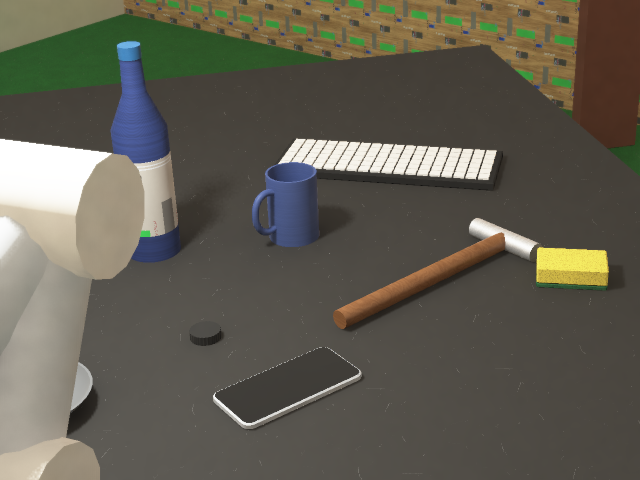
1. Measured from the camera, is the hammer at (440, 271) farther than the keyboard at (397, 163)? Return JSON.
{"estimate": false}
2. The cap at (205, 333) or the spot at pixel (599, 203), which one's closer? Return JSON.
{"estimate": "cap at (205, 333)"}
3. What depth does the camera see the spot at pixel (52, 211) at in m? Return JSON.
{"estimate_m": 0.84}
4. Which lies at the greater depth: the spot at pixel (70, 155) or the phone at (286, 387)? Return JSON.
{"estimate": "phone at (286, 387)"}
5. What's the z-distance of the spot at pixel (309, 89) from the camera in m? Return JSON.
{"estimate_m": 2.14}
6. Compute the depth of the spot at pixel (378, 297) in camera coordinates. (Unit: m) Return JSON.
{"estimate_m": 1.37}
